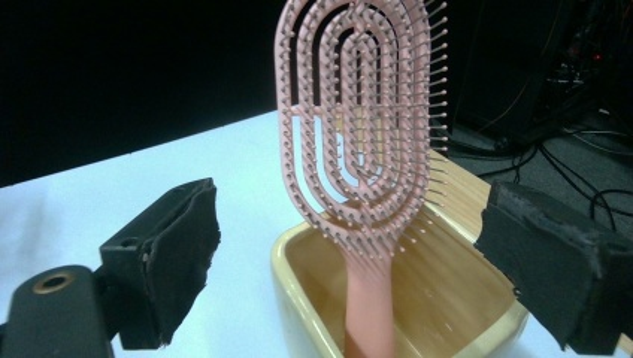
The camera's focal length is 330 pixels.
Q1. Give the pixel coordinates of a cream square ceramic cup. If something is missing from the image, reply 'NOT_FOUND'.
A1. 299,297

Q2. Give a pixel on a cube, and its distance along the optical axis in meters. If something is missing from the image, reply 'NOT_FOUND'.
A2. NOT_FOUND

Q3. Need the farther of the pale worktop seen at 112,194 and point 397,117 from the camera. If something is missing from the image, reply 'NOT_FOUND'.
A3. The pale worktop seen at 112,194 is more distant.

